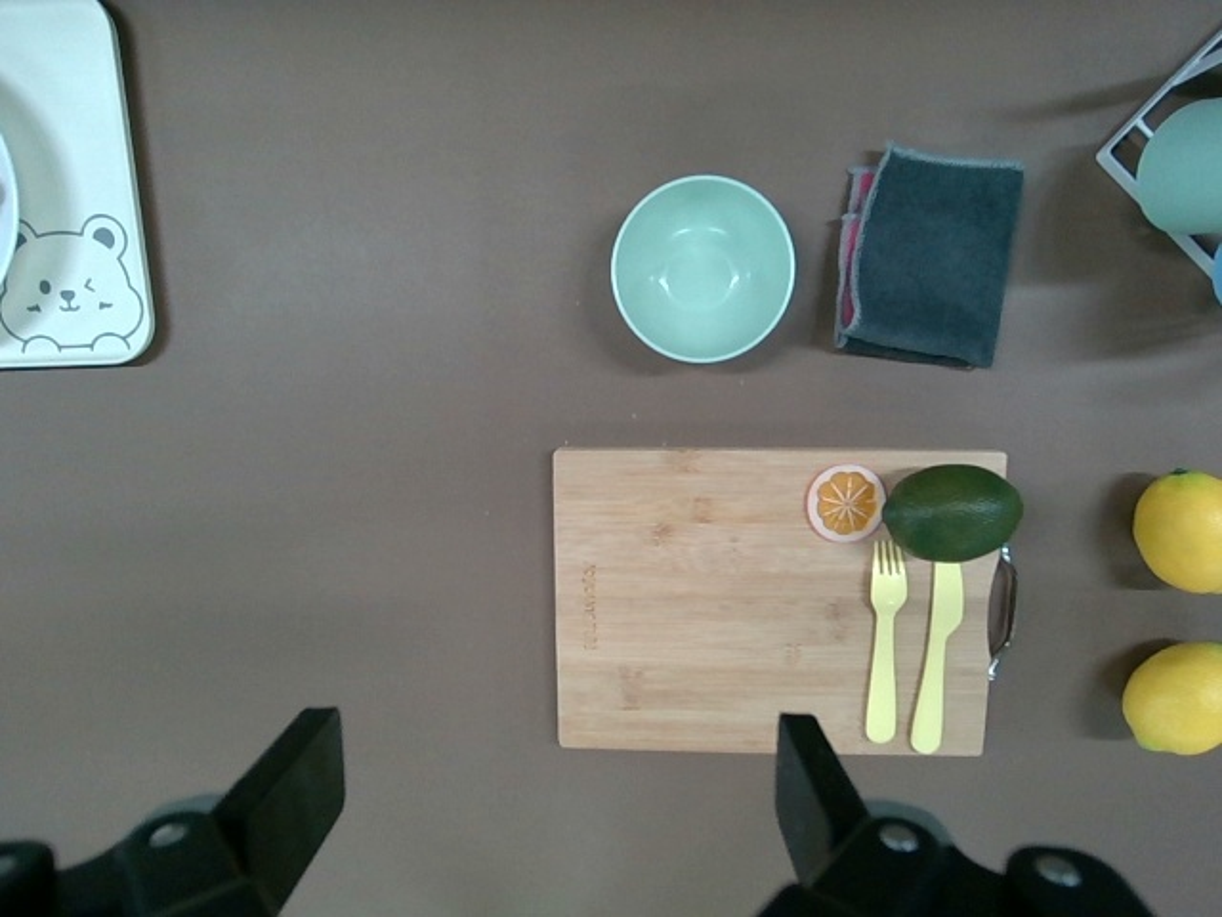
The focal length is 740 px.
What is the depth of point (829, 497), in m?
0.542
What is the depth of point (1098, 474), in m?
0.543
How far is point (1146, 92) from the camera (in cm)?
50.4
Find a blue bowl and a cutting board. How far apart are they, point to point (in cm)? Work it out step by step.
Blue bowl: at (701, 256), depth: about 52.8 cm
Cutting board: at (711, 619), depth: about 56.6 cm
Gap in the image plane: about 26.8 cm
Depth gap = 56.6 - 52.8 = 3.8 cm
Total distance = sqrt(gap in the image plane^2 + depth gap^2) = sqrt(26.8^2 + 3.8^2) = 27.1 cm
